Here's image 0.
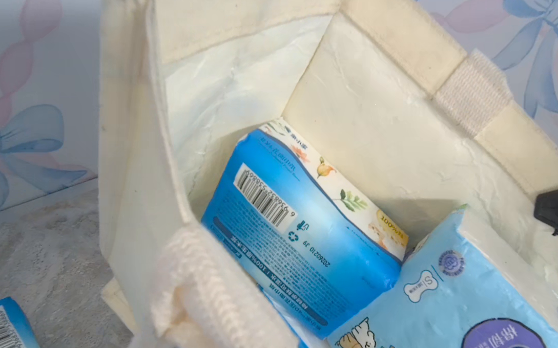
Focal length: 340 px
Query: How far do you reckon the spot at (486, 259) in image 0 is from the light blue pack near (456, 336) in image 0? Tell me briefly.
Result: Looks like 2.0 inches.
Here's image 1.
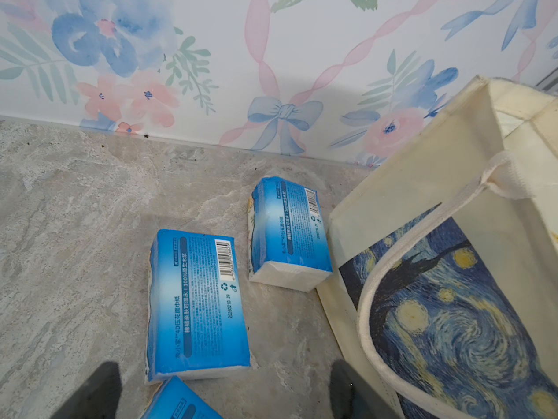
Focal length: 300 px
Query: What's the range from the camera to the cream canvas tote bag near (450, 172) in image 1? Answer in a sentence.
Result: That's 11.7 inches.
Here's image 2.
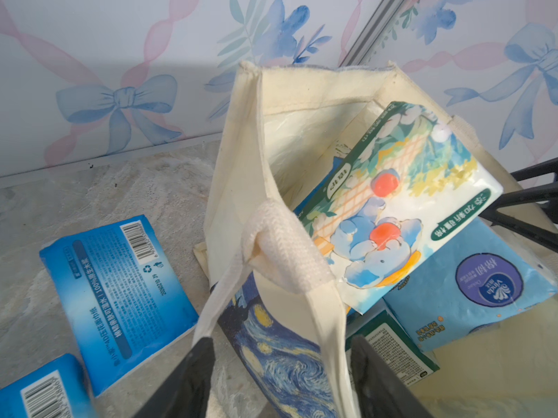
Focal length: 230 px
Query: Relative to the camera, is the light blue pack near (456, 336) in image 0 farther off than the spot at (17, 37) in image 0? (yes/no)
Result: no
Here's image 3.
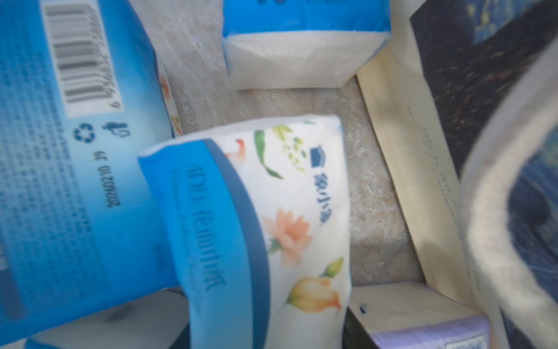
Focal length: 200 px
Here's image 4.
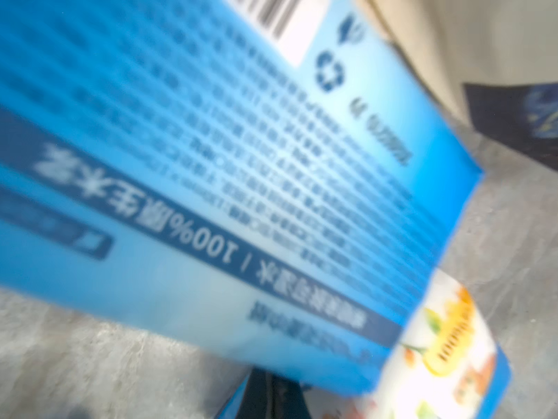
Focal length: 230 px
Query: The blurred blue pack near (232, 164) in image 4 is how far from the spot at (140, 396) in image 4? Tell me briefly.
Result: Straight line: 5.0 inches.
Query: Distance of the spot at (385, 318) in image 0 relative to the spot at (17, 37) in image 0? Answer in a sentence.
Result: My estimate is 15.2 inches.
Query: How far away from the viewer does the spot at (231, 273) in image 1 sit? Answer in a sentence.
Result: It's 12.2 inches away.
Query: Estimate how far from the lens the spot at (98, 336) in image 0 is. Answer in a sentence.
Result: That's 14.1 inches.
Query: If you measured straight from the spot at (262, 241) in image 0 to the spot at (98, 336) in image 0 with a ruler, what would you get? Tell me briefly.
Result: roughly 10.0 inches
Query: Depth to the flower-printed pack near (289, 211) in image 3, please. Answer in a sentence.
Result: That's 2.0 inches.
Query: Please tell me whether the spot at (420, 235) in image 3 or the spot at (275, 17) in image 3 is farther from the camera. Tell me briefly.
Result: Looks like the spot at (420, 235) in image 3.
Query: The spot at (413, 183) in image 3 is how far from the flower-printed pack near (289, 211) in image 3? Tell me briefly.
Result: 5.7 inches
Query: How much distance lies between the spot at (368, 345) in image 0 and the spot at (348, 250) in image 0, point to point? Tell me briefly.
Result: Estimated: 2.8 inches.
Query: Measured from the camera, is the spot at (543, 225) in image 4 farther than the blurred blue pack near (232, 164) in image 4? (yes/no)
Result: yes
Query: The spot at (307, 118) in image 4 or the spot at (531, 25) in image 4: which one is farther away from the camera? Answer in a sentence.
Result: That would be the spot at (531, 25) in image 4.
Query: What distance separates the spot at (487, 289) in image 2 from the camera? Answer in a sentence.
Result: I'd say 8.3 inches.
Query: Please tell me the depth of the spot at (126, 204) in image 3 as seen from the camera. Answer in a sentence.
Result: The camera is 3.2 inches from the spot at (126, 204) in image 3.
